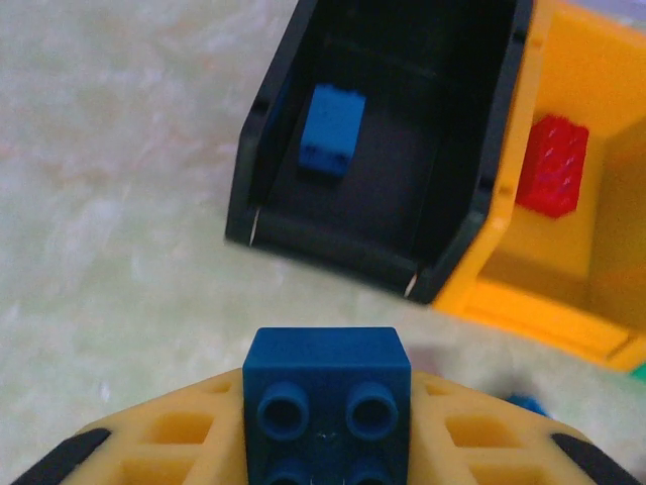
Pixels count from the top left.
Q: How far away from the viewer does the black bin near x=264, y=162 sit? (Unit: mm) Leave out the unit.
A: 208
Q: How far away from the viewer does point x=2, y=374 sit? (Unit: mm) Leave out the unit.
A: 215
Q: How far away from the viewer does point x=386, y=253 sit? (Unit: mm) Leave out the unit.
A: 209
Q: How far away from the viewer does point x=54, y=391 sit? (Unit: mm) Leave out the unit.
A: 216
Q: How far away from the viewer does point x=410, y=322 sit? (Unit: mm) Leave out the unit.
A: 248
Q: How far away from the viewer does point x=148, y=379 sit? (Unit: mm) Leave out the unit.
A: 223
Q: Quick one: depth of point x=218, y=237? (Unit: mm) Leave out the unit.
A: 246
